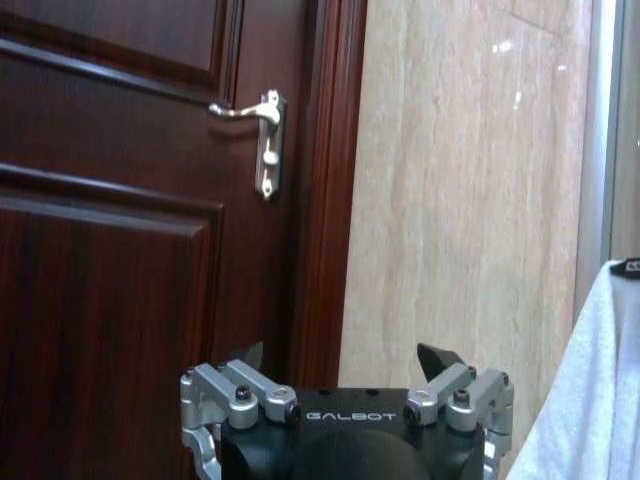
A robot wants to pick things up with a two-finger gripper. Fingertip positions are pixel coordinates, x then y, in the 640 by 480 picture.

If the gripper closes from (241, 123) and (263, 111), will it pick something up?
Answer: No

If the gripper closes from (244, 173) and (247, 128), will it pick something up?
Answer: No

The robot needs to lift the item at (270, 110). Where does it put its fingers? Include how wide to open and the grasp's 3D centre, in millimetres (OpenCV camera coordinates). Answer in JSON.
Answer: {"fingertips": [[244, 106], [245, 133]], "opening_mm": 34, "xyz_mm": [-140, -161, 539]}

